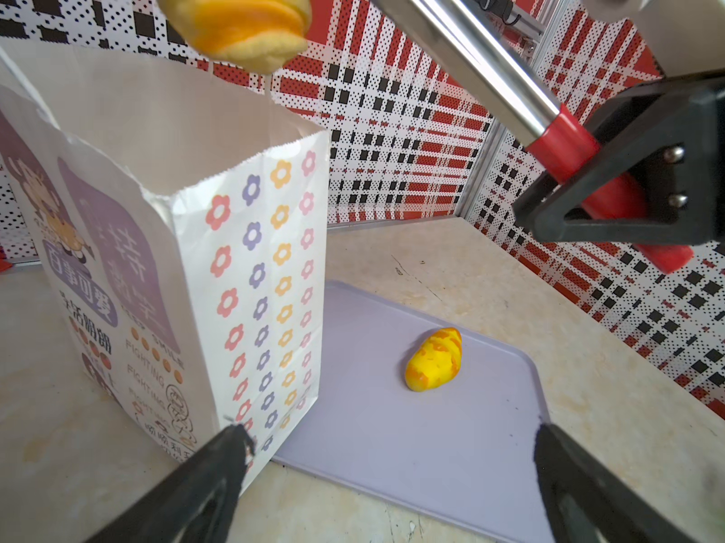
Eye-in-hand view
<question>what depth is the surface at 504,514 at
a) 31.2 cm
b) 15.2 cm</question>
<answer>a</answer>
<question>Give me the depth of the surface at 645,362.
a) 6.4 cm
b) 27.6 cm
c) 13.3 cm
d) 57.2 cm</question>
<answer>d</answer>
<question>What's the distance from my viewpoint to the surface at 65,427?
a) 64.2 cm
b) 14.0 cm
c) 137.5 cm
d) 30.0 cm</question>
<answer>d</answer>
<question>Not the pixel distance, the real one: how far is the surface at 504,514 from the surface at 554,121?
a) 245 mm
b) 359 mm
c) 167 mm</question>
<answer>b</answer>
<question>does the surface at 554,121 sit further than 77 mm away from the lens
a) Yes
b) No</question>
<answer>a</answer>
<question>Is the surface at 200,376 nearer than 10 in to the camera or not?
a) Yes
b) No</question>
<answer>a</answer>
